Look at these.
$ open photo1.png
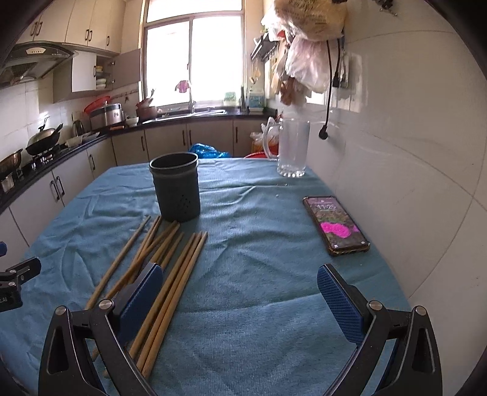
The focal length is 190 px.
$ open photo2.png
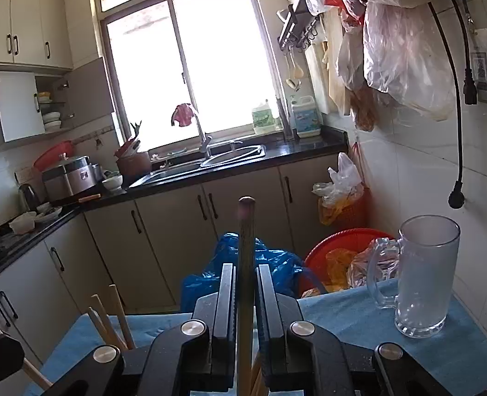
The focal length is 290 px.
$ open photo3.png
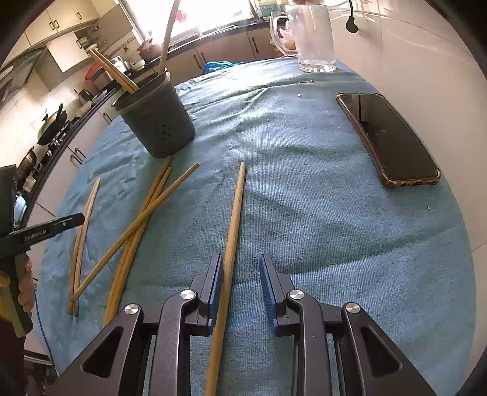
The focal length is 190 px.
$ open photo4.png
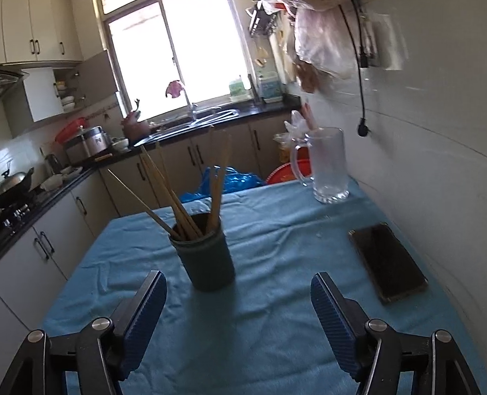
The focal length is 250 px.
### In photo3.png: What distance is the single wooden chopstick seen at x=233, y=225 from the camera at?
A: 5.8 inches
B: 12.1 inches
A

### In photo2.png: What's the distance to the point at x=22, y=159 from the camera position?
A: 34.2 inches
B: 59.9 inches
B

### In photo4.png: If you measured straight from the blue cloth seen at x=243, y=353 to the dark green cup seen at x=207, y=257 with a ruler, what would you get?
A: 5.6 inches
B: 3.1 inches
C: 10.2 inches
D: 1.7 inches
A

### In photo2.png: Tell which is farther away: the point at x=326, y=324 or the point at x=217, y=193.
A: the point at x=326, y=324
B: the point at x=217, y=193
B

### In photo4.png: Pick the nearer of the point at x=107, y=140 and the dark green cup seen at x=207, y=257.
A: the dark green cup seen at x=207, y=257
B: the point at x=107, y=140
A

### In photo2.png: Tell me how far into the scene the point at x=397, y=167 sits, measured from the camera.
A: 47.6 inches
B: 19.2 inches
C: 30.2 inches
C

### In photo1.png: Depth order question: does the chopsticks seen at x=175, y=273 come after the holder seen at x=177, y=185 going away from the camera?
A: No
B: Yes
A

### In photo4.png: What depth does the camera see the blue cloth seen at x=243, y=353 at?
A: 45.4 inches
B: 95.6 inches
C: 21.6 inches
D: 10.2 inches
D

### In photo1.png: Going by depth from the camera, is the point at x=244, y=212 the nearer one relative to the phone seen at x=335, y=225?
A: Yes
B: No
B

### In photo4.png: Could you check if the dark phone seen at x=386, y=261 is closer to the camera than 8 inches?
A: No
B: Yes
A

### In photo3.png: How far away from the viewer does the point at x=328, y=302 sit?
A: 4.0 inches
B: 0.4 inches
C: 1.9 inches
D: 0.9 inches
A

